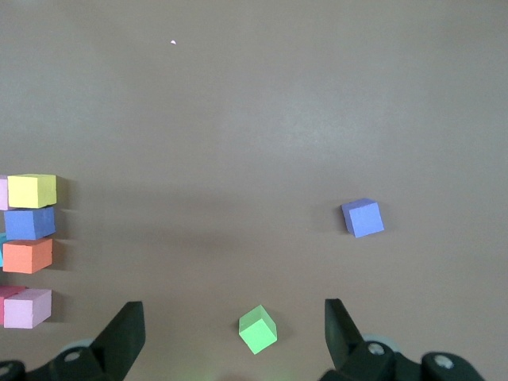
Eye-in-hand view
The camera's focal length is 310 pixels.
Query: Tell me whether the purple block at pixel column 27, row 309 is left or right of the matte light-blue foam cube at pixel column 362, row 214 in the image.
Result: Left
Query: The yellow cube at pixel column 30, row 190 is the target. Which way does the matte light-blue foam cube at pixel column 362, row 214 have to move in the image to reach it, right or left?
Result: Left
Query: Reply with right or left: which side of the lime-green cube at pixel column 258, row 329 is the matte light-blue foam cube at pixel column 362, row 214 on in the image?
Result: Right
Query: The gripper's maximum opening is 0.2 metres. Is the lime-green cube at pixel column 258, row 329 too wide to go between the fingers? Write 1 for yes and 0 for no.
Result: 0
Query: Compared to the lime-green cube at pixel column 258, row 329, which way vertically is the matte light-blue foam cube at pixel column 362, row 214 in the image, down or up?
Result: Up
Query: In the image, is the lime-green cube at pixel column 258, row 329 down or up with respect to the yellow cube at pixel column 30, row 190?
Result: Down
